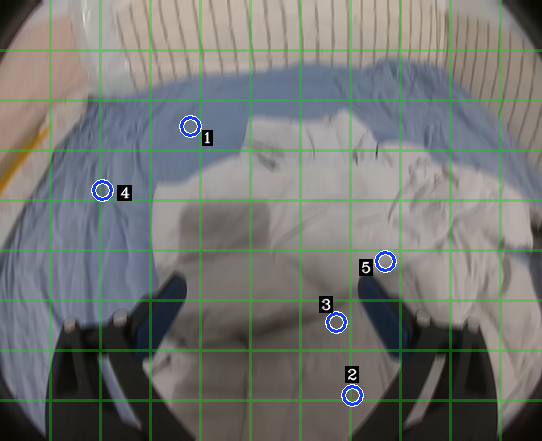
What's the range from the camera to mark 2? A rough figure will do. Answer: 108 millimeters
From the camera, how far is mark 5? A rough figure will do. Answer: 178 millimeters
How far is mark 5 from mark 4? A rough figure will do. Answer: 510 millimeters
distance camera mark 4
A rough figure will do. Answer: 345 millimeters
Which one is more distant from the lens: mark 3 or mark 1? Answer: mark 1
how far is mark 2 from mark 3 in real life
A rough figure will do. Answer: 64 millimeters
